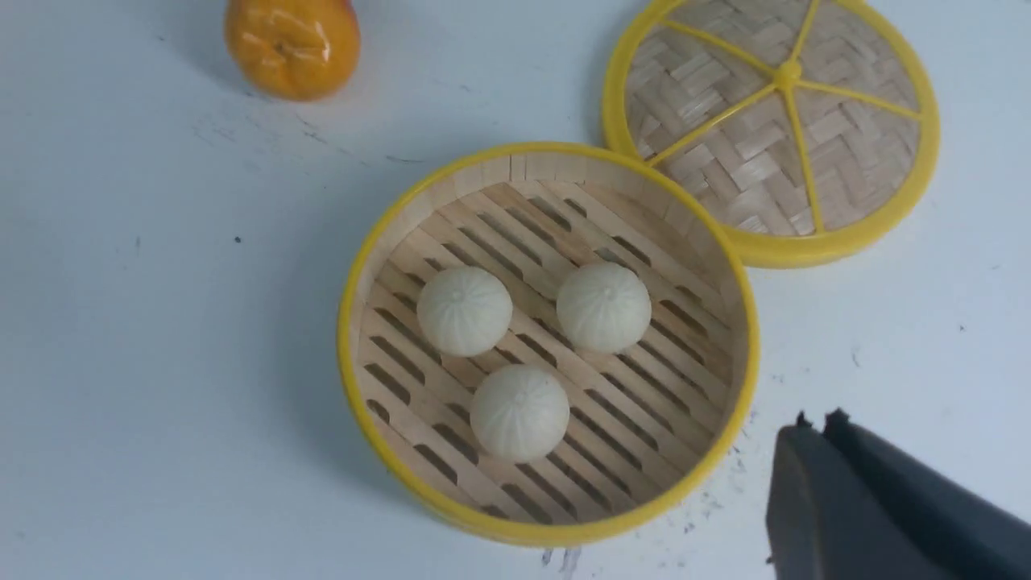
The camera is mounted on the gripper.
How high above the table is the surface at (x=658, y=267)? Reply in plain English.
Its height is 2.7 cm.
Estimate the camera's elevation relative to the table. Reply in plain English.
It's 42.5 cm up.
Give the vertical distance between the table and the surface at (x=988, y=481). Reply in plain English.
Its height is 0.0 cm.
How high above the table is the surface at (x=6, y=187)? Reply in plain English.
Its height is 0.0 cm.
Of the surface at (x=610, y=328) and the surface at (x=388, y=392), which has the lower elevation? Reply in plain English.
It's the surface at (x=388, y=392).
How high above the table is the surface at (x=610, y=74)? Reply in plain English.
It's 1.9 cm up.
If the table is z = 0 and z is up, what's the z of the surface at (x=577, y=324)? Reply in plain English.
It's 5.0 cm up.
